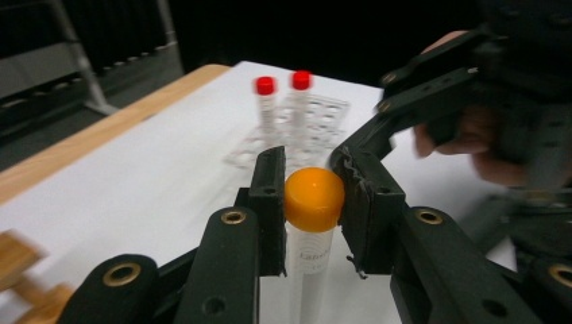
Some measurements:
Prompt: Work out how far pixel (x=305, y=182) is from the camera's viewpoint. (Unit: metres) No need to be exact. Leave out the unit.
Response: 0.09

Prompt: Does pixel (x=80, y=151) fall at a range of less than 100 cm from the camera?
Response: yes

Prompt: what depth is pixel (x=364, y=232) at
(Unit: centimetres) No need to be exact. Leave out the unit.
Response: 8

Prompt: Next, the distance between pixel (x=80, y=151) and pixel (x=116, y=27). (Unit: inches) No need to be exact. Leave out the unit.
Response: 82

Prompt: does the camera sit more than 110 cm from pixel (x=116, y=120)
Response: no

